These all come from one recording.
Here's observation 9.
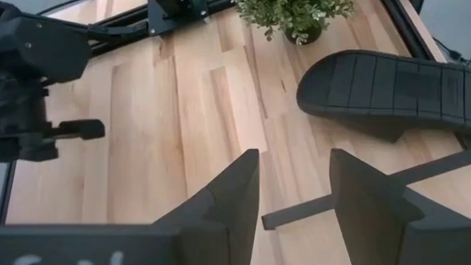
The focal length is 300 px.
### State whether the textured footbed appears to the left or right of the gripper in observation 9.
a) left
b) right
b) right

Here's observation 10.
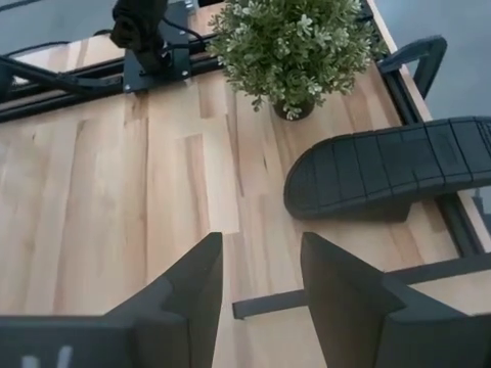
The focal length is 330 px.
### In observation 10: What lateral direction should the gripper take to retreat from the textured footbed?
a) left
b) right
a) left

